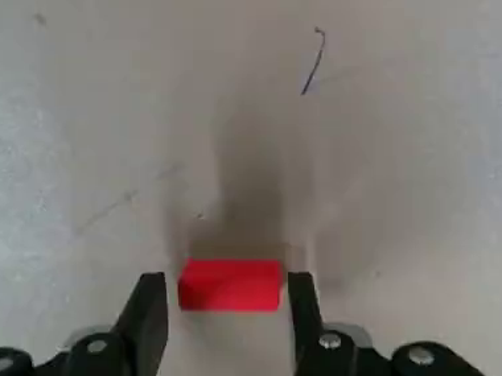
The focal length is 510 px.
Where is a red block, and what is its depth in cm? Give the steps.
Position in the image: (210, 285)
Opposite edges: (230, 260), (230, 310)
Span in pixels = 310 - 260 = 50 px
Physical span: about 1.5 cm
Depth = focal length * physical span / span in pixels = 510 * 1.5 / 50 = 15.3 cm
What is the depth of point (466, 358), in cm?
16.7
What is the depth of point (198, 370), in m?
0.176
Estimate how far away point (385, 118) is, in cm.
15.3
